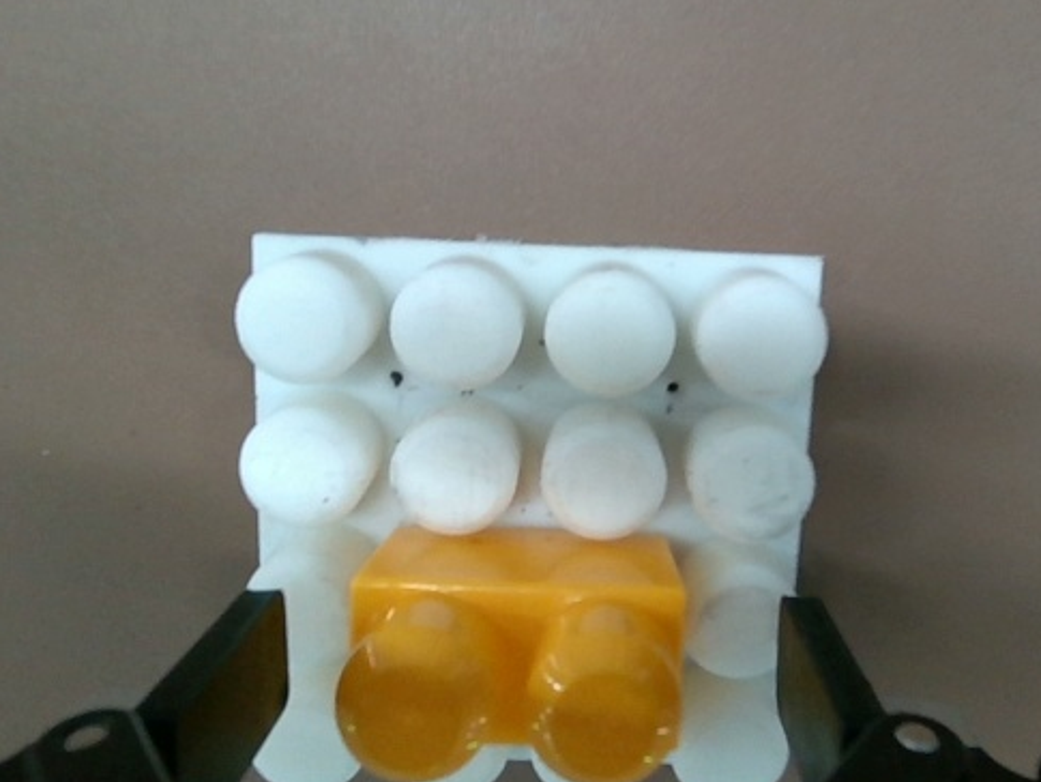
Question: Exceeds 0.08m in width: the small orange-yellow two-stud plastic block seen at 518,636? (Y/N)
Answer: N

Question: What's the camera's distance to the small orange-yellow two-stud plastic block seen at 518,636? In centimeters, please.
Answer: 15.6cm from the camera.

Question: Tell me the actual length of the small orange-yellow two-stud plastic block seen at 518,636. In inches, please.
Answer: It measures roughly 2.4in.

